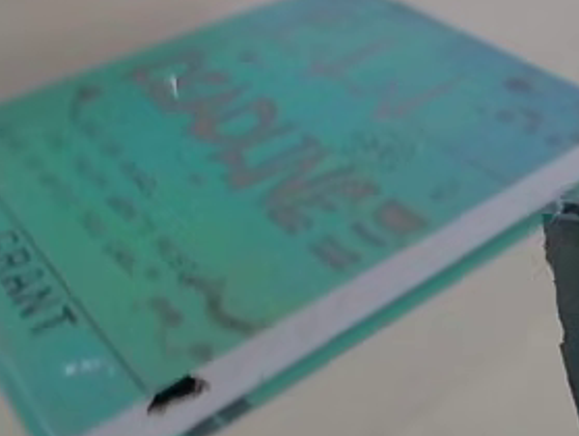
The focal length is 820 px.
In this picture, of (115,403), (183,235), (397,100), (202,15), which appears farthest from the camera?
(202,15)

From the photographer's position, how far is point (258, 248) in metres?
0.26

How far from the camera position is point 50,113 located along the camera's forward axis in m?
0.32

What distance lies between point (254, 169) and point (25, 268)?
0.09 meters

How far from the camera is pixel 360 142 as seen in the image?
0.30 m

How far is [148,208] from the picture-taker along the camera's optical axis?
0.28m

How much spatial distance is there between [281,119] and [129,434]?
141 millimetres

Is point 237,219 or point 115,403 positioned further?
point 237,219

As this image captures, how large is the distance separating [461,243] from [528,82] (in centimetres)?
8.7

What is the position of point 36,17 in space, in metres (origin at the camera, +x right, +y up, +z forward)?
(-0.142, 0.113, 0.443)

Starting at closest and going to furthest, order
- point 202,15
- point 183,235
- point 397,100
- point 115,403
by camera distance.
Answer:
point 115,403 < point 183,235 < point 397,100 < point 202,15

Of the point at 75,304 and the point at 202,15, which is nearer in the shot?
the point at 75,304

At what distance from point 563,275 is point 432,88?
23.8cm

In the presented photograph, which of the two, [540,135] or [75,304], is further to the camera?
[540,135]

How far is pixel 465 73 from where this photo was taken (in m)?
0.34

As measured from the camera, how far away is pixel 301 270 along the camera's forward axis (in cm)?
25.3

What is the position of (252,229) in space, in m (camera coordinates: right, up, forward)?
(-0.012, -0.003, 0.268)

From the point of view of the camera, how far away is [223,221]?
271 millimetres

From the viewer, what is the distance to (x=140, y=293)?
0.803 feet

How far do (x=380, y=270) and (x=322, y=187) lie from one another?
1.55 inches

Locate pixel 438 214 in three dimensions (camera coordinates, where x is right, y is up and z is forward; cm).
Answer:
(4.8, 0.1, 27.4)

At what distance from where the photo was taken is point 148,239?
26.3 cm

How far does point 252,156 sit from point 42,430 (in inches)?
4.65
